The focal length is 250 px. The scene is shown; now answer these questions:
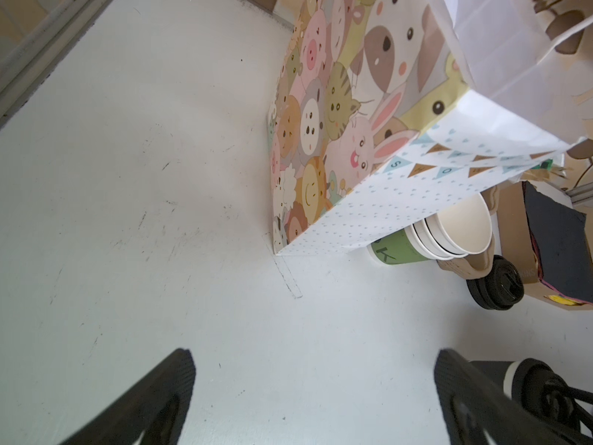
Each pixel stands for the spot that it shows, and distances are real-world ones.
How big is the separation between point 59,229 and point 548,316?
0.798m

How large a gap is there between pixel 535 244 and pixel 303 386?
18.77 inches

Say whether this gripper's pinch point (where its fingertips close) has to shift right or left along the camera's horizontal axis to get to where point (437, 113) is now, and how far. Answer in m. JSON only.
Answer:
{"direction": "right", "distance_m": 0.054}

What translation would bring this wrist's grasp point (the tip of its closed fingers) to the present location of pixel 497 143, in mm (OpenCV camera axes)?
(92, -88, 21)

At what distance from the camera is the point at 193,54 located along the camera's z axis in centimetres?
38.1

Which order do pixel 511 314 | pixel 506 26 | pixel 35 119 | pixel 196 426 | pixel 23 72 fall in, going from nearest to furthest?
pixel 506 26 < pixel 196 426 < pixel 35 119 < pixel 23 72 < pixel 511 314

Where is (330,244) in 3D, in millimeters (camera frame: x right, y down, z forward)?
(41, 24, 288)

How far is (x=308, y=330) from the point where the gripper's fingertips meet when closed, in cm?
23.0

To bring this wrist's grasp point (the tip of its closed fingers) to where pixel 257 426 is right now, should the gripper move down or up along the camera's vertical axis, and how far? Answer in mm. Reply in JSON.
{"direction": "down", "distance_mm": 149}

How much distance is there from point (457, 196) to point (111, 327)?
336 mm

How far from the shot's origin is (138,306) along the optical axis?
10.48 inches

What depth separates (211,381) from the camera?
26.5 cm

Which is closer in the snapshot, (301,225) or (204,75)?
(301,225)

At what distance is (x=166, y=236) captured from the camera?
29.4 cm

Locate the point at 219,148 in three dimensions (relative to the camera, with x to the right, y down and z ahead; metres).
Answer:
(-0.103, -0.094, 0.347)

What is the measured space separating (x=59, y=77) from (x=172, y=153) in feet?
0.464

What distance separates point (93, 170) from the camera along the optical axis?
0.293 metres

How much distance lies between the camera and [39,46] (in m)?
0.350

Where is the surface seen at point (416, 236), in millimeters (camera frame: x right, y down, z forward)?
(138, 15, 272)

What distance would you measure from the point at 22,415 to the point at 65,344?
0.051 m

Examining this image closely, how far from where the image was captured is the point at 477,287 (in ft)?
1.324

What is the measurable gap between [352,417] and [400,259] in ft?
0.628

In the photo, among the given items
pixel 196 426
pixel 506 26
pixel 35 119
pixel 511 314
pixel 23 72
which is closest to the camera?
pixel 506 26

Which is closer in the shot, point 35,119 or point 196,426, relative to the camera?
point 196,426

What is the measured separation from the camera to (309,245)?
289 mm

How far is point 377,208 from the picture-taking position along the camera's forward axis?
20.3 cm
